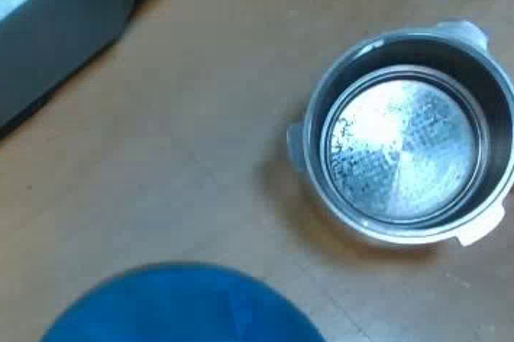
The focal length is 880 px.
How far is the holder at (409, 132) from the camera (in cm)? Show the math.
Physical span ~ 6.1 cm
Edge pixels: (403, 29), (492, 231)
Apparent span = sqrt((492 - 403)**2 + (231 - 29)**2) = 221 px
Distance from the camera = focal length * physical span / apparent span = 880 * 6.1 / 221 = 24.3 cm
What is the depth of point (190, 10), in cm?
29.4
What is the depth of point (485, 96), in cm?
24.8
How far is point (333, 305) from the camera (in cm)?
27.6
